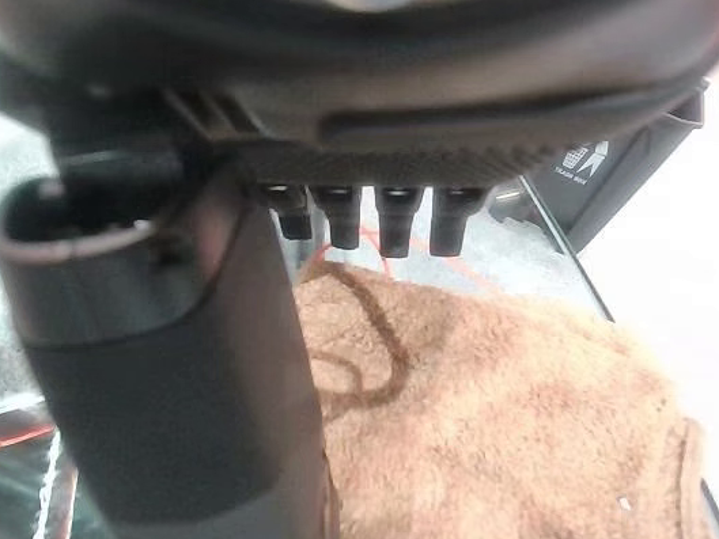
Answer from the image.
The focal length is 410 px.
- Please report the distance between the lens and the spot at [382, 417]. Report lengths in cm.
- Roughly 18.7 cm.
- Let me know the depth of the spot at [494, 528]. Report lengths in cm.
- Roughly 16.2 cm.
- What distance is there between the spot at [166, 72] and the spot at [78, 2] (cm)?
- Roughly 1.0 cm.
- Depth to the spot at [339, 23], please. Report lengths in cm.
- Roughly 4.9 cm.
- From where this photo was taken, how far away is the spot at [489, 164] (cm)?
- Roughly 6.9 cm.
- Estimate depth: the spot at [166, 72]. Report lengths in cm.
- Roughly 5.2 cm.
